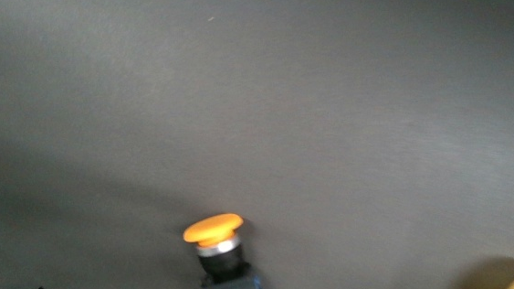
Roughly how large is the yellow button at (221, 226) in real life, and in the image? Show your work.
Actual size ≈ 3.8 cm
Opposite edges: (187, 241), (241, 218)
Apparent size = √((241 − 187)² + (241 − 218)²) = 59 px
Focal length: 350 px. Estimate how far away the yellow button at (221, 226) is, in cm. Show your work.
Distance from the camera = focal length × actual size ÷ apparent size = 350 × 3.8 ÷ 59 = 22.5 cm
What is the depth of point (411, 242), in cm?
25.4
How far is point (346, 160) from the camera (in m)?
0.25
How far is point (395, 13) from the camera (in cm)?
24.6
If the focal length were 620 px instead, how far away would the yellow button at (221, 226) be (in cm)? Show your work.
Distance from the camera = focal length × actual size ÷ apparent size = 620 × 3.8 ÷ 59 = 39.9 cm
